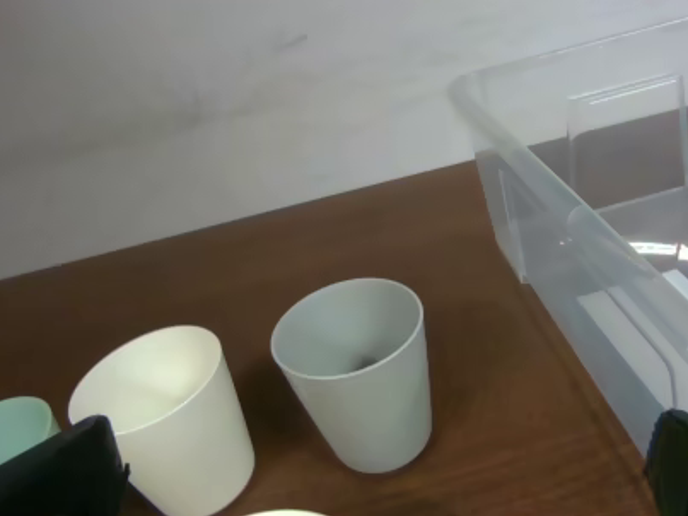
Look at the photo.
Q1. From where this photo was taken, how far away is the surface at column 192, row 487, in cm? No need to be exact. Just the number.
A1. 29

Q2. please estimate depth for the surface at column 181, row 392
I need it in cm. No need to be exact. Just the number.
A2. 33

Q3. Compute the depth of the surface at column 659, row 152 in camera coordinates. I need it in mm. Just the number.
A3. 430

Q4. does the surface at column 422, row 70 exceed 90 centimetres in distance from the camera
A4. no

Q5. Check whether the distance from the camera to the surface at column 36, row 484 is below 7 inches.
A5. yes

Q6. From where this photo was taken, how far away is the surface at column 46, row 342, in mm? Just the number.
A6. 526

